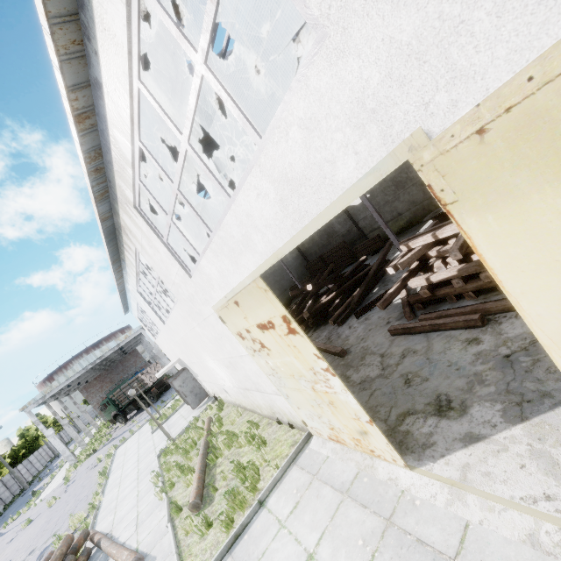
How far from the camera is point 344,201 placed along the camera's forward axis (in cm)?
238

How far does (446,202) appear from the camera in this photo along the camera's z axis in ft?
5.76

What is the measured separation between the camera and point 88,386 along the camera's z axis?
1909 inches

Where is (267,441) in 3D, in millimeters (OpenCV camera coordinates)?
(-373, 4717, 8227)

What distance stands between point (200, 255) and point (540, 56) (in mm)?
5179

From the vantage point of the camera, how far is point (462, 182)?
1.59 metres

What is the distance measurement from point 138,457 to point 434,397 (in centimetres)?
1742

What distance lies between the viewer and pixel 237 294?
16.7 ft

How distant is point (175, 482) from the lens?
9.98m

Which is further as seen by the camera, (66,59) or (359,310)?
(359,310)

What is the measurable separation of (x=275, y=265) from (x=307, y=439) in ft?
71.1

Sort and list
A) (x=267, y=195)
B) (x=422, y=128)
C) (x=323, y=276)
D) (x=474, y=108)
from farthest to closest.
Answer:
(x=323, y=276)
(x=267, y=195)
(x=422, y=128)
(x=474, y=108)

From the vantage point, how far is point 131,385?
30719 mm

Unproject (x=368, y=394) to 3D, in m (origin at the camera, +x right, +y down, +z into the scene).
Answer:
(2.13, 2.75, 6.79)

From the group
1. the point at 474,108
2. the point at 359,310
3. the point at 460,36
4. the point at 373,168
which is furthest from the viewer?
the point at 359,310

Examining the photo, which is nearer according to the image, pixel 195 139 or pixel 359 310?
pixel 195 139

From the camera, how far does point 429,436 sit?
15.5ft

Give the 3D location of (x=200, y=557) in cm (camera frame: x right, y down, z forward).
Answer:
(-172, 592, 600)

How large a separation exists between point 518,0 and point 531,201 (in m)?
0.86

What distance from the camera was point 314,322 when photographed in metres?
14.0

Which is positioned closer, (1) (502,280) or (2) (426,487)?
(1) (502,280)

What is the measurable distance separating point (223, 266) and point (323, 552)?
479 cm

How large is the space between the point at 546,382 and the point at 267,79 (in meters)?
9.87
